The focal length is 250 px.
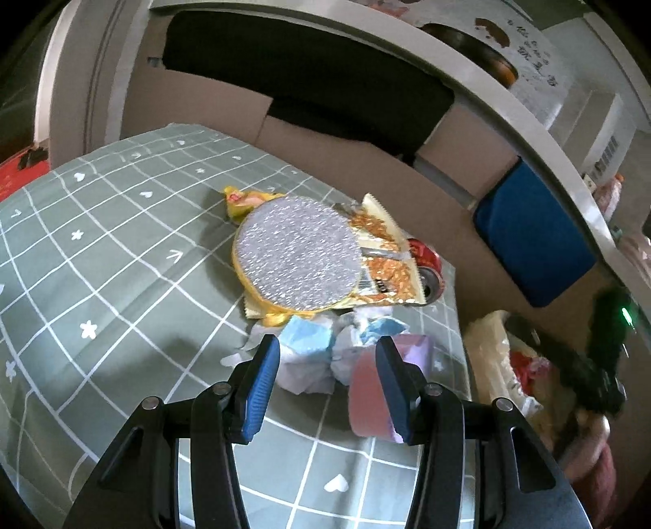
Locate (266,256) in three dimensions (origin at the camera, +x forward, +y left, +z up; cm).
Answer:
(18.6, 4.5, 1.4)

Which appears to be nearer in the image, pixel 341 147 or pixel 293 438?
pixel 293 438

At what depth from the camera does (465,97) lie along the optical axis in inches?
11.94

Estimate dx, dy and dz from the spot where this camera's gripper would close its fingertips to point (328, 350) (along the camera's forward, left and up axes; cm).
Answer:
(4.0, -0.2, -1.8)

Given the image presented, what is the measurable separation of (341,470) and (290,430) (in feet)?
0.146

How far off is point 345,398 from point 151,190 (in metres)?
0.285

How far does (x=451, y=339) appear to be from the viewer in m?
0.295

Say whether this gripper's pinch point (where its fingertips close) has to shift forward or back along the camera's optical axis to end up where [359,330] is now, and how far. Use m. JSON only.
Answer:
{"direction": "forward", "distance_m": 0.045}

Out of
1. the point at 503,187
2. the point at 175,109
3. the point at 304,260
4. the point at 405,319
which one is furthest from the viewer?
the point at 175,109

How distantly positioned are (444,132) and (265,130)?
33.6cm

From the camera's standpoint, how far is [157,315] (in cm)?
14.3

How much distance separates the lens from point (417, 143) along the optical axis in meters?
0.369

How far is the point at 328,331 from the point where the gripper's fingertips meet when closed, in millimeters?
47

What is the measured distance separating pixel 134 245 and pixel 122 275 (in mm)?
35

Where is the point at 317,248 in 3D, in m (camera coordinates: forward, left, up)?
(0.206, 0.007, 0.022)

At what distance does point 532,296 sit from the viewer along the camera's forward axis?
0.465m

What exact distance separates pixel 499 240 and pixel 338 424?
0.474 metres

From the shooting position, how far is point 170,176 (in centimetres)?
25.1

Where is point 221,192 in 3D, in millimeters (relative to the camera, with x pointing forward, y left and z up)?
(279, 129, 102)

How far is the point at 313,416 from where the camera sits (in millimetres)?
150

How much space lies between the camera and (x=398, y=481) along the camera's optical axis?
13.2 centimetres

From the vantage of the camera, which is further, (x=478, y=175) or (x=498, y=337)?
(x=478, y=175)

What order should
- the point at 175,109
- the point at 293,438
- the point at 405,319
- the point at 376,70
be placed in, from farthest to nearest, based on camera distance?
the point at 175,109 > the point at 376,70 > the point at 405,319 > the point at 293,438

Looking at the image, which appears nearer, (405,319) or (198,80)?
(405,319)

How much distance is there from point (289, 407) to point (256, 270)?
0.326 ft

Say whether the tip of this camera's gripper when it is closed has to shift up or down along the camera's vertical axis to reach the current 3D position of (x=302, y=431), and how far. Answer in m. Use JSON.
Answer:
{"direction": "down", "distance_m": 0.067}

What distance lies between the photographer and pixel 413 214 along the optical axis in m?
0.456
